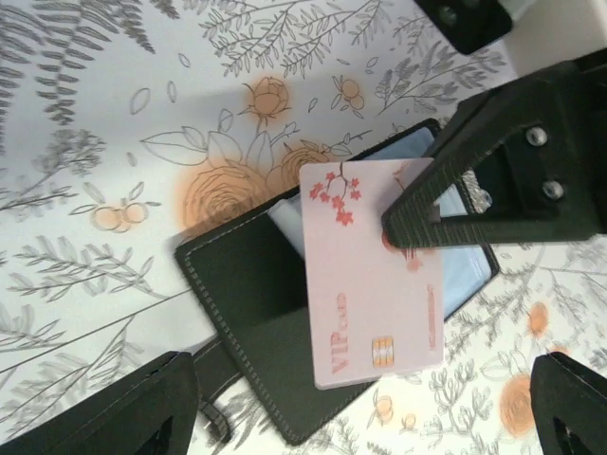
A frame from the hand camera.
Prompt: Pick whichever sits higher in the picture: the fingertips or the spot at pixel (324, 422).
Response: In the picture, the fingertips appear higher than the spot at pixel (324, 422).

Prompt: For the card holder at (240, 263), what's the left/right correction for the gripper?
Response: 5.4 cm to the left or so.

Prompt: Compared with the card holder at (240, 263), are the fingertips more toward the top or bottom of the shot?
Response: The fingertips are closer to the bottom edge than the card holder at (240, 263).

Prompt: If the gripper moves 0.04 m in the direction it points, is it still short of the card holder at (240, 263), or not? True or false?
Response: true

